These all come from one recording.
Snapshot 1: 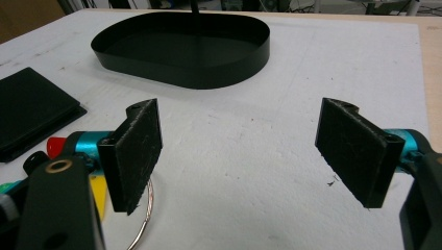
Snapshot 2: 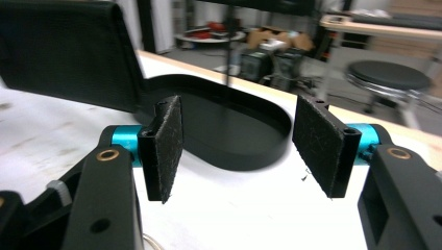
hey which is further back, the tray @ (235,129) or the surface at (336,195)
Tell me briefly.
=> The tray @ (235,129) is deeper.
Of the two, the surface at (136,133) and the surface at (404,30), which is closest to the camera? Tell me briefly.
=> the surface at (136,133)
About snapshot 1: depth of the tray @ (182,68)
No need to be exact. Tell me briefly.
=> Approximately 26 centimeters.
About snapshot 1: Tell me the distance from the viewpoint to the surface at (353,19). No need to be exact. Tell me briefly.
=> Close to 36 centimeters.
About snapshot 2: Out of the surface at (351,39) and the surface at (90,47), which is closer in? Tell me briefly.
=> The surface at (90,47) is closest.
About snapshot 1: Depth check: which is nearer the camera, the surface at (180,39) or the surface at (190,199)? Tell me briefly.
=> the surface at (190,199)
